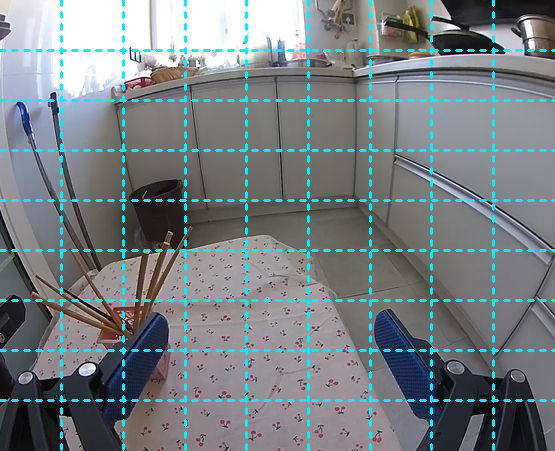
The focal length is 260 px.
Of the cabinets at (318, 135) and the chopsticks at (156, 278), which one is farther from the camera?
It would be the cabinets.
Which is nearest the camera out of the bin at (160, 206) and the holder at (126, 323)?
It's the holder.
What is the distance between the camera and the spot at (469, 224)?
It's 56.2 centimeters away.
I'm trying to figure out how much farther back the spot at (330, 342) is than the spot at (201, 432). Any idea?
The spot at (330, 342) is farther by 13.3 centimeters.
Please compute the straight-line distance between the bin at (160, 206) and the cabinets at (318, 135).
Roughly 82.1 centimeters.
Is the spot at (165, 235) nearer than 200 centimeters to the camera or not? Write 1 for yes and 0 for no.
1
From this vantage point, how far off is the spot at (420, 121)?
The depth is 71.3 centimeters.
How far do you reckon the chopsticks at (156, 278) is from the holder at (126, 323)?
That's roughly 11.2 centimeters.
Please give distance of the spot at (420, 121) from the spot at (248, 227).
Roughly 94.1 centimeters in a straight line.
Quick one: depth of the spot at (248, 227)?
I'd estimate 132.1 centimeters.
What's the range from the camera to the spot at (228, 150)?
Close to 121.0 centimeters.
